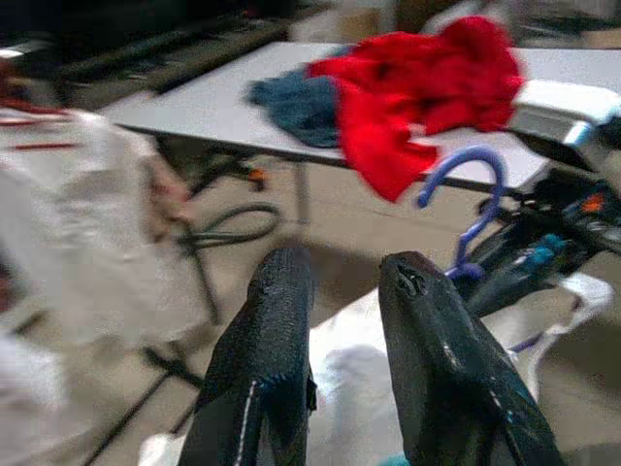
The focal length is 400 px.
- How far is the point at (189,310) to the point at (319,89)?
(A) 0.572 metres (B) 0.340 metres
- (A) 0.572 metres
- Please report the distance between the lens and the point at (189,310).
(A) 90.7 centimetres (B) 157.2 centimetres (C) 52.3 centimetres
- (A) 90.7 centimetres
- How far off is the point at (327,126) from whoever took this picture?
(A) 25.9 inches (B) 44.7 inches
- (A) 25.9 inches
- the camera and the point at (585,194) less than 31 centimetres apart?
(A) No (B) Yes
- (B) Yes
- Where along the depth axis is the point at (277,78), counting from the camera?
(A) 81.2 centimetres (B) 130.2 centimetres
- (A) 81.2 centimetres
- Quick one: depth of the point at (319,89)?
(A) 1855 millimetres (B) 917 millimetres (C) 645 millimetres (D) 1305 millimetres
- (C) 645 millimetres
